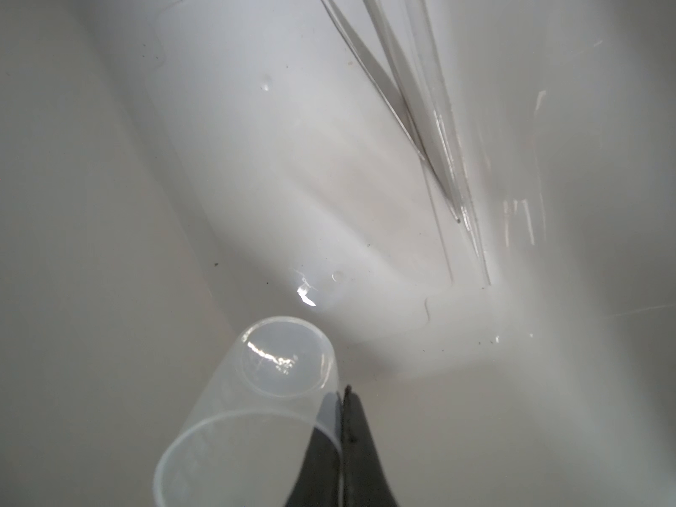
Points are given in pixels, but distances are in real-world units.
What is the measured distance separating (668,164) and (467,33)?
121mm

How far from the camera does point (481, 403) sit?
0.548 feet

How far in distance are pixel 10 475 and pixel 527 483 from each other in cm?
20.2

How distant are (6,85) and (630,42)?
0.939 feet

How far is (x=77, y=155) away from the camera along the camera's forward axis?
5.90 inches

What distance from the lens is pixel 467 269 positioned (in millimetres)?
175

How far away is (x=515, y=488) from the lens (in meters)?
0.127

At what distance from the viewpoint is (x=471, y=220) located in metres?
0.165

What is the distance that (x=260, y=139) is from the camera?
0.549 ft

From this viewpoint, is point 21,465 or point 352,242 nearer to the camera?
point 21,465

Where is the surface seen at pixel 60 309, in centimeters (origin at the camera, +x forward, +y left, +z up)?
(12.7, 12.2, -2.3)

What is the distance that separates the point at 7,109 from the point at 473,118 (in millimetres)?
221

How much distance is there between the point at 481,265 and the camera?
173mm

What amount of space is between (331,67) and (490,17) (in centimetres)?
8.0

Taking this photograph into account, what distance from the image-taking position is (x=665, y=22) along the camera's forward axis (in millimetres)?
124

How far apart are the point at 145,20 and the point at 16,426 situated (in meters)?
0.187

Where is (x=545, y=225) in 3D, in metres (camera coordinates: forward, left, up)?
(0.160, -0.119, 0.015)

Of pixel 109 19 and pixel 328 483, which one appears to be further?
pixel 109 19

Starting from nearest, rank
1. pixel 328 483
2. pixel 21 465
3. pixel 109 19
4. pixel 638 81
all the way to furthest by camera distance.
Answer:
pixel 328 483, pixel 21 465, pixel 638 81, pixel 109 19

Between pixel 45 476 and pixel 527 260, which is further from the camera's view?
pixel 527 260

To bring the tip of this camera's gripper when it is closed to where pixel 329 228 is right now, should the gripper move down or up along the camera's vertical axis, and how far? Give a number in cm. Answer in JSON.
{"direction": "up", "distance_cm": 6.3}

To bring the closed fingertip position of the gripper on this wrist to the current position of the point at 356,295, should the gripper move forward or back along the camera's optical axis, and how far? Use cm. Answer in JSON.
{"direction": "forward", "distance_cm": 9.6}

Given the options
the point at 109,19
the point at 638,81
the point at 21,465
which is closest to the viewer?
the point at 21,465

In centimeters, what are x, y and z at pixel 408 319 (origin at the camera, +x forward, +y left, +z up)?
(19.2, -4.7, -4.1)

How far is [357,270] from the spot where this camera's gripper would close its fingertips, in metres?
0.099

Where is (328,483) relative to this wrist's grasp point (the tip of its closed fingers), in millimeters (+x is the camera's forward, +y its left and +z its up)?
(-35, 2, 3)

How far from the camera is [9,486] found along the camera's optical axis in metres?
0.102
